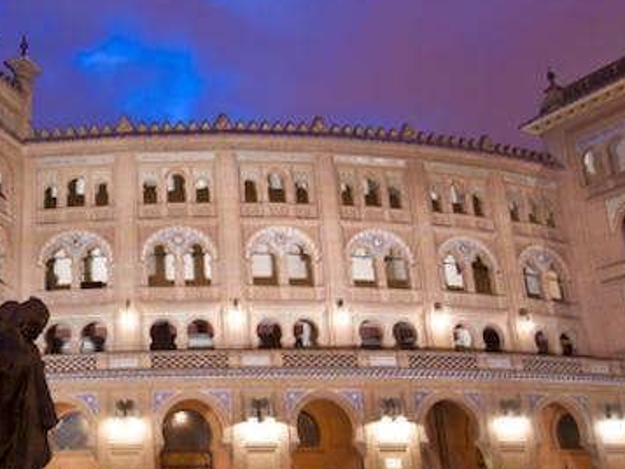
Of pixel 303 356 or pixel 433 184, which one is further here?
pixel 433 184

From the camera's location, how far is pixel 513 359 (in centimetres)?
2934

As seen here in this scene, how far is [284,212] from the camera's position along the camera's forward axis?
31.9 metres

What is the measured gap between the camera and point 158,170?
104 ft

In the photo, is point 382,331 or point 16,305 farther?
point 382,331

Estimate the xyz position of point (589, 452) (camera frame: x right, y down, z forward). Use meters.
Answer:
(8.56, 7.04, 30.52)

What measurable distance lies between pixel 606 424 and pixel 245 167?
572 inches

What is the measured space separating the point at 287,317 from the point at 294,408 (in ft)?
17.2

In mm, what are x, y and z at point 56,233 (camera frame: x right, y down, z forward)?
(-9205, -36, 29988)

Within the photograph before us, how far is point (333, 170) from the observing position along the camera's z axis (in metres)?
33.1

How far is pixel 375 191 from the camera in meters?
34.2

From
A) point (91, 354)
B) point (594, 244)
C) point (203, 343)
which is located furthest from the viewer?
point (594, 244)

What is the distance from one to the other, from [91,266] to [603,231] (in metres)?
19.6

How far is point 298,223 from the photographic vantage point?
105ft

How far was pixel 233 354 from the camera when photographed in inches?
1026

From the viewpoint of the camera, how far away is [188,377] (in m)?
25.2

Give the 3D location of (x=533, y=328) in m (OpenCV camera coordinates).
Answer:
(7.71, 3.44, 34.12)

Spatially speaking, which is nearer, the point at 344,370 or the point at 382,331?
the point at 344,370

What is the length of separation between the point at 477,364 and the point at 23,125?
1853 cm

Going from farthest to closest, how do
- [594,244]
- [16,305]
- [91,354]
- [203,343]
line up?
[594,244]
[203,343]
[91,354]
[16,305]

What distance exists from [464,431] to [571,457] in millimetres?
3593

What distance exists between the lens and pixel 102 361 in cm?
2498

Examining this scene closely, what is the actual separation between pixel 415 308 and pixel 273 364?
7817mm
